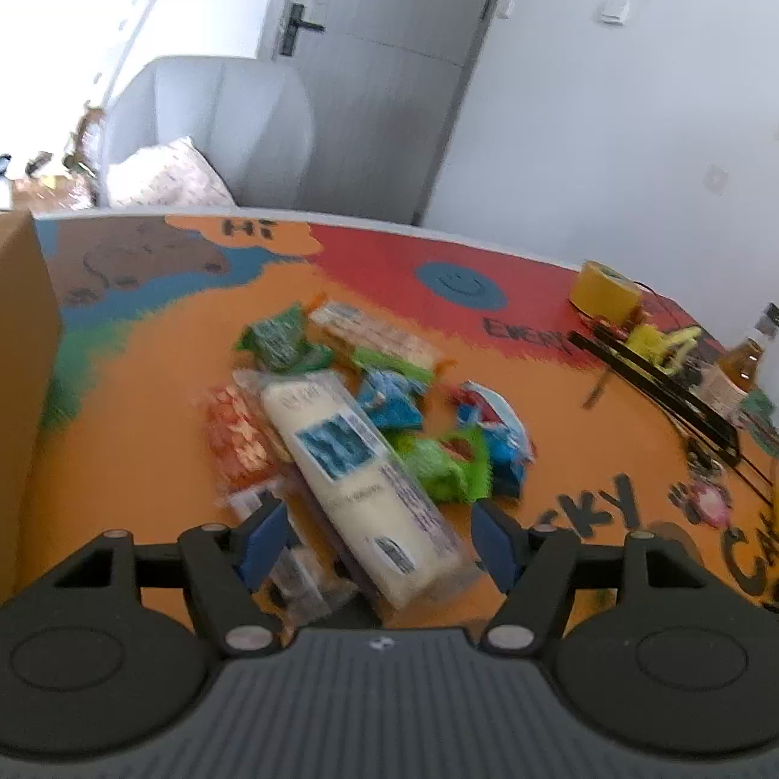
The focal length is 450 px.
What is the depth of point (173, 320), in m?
0.283
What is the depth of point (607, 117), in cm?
87.9
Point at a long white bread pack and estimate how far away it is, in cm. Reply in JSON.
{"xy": [392, 528], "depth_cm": 17.5}
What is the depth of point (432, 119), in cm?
166.0
